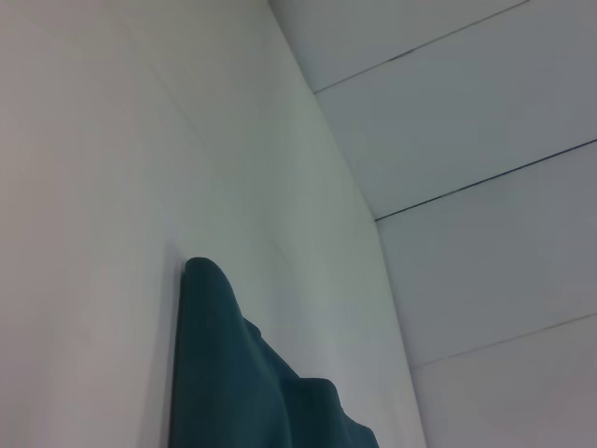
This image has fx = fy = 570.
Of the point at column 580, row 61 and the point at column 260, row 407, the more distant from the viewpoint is the point at column 580, row 61.
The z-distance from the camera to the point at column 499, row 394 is 0.992 m.
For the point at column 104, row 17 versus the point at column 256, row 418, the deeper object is the point at column 104, row 17.
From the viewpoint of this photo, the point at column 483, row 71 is 1.082 m away.
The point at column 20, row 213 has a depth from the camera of 0.229 m.
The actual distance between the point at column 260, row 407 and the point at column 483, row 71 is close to 0.944 m.
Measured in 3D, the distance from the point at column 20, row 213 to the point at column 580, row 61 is 1.116 m.
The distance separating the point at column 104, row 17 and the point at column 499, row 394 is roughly 0.895 m.
